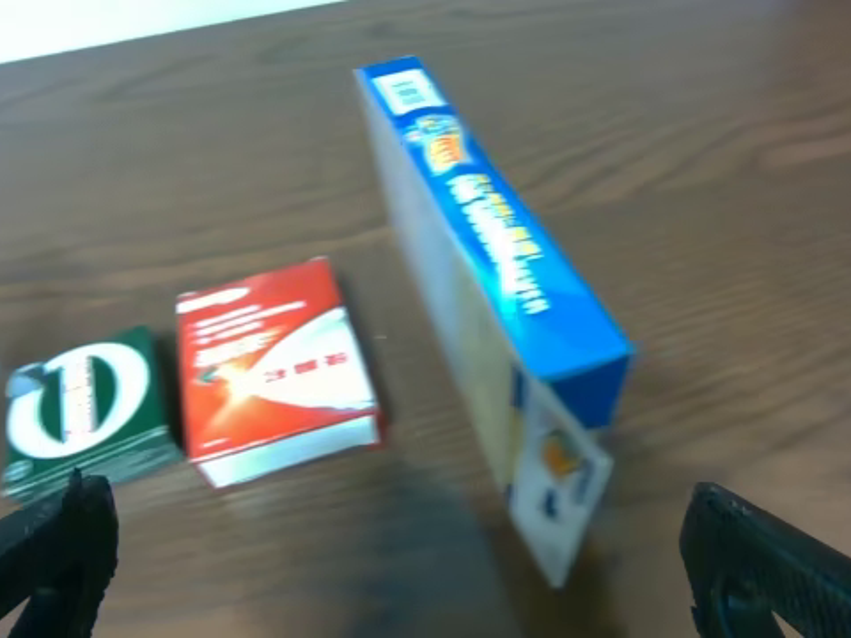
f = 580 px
Which lies nearer to the arm's fingertips, the red box at [272, 369] or the blue box at [500, 282]?
blue box
